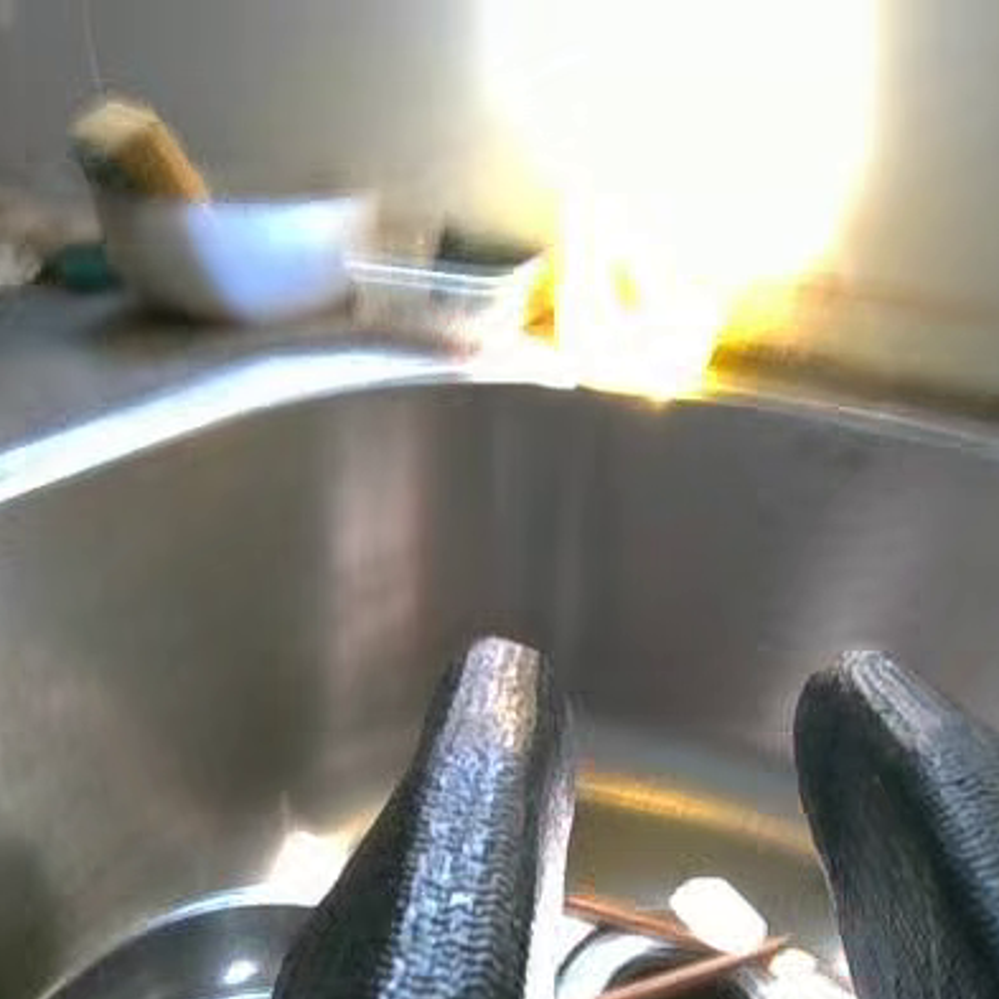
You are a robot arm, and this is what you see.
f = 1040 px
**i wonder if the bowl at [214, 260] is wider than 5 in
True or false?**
False

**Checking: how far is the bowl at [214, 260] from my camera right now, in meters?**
0.458 m

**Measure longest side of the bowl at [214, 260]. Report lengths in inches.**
4.4 in

